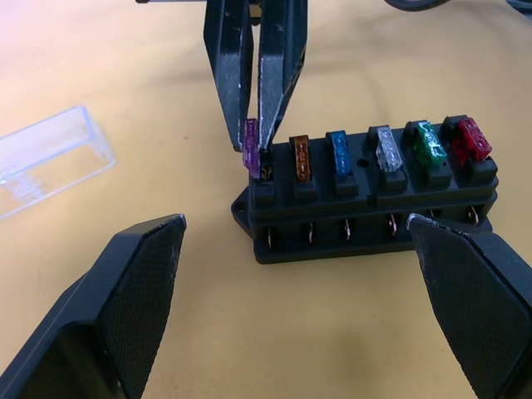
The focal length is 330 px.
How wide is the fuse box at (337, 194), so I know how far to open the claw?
47 mm or so.
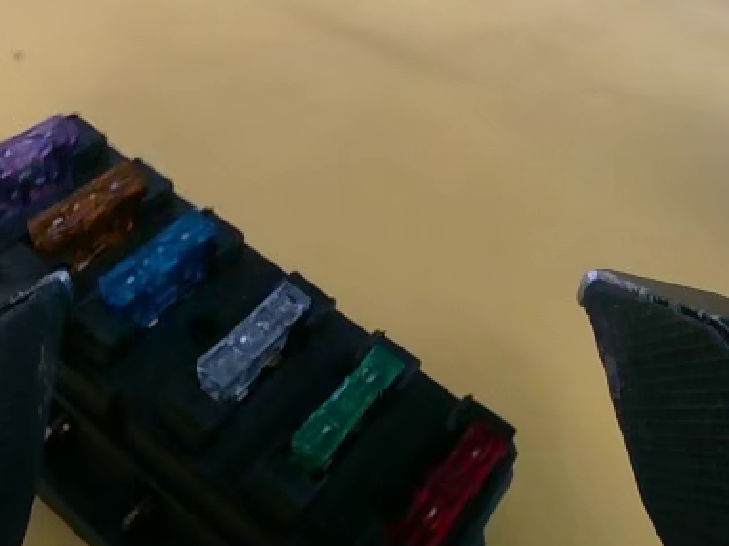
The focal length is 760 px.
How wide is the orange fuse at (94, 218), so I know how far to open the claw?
10 mm or so.
